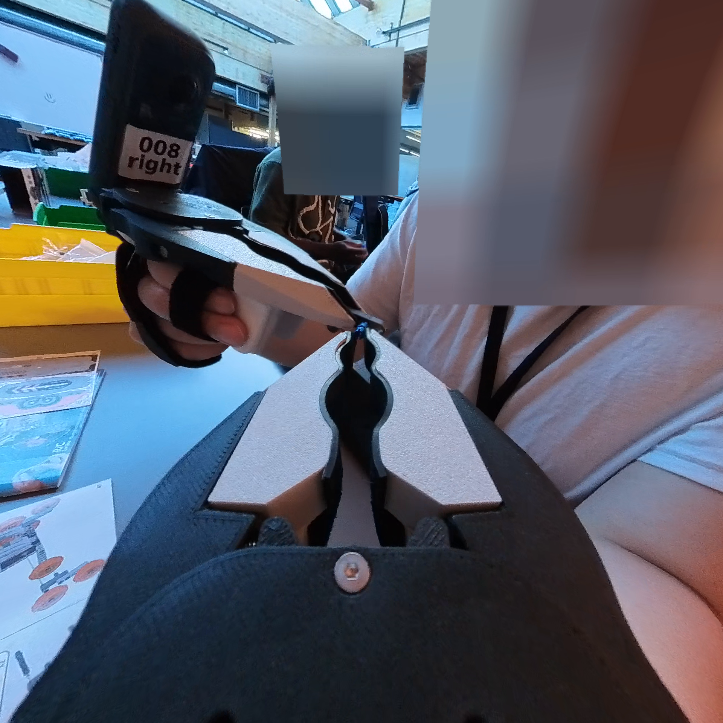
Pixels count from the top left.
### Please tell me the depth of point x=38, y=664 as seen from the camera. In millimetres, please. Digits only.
173

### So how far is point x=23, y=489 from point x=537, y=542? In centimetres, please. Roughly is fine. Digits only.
38

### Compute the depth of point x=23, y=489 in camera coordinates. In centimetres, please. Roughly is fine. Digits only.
25

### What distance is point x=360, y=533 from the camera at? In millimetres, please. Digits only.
282

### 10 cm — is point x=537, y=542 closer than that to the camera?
Yes.

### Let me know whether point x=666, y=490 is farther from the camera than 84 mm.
Yes.

